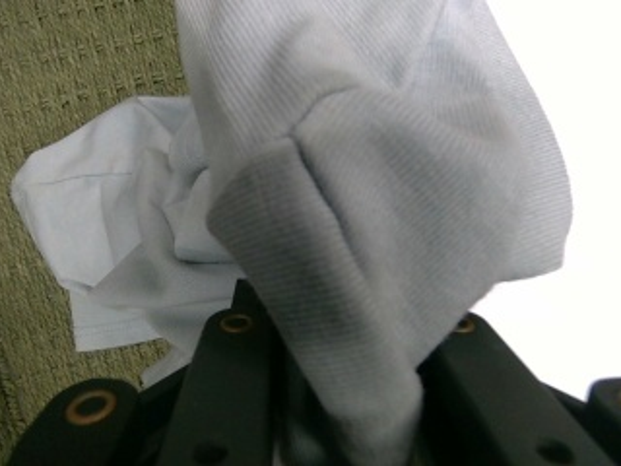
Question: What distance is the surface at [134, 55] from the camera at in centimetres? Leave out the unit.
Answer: 26.8

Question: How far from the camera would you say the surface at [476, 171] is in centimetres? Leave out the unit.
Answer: 7.1

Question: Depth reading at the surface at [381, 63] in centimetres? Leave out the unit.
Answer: 8.0

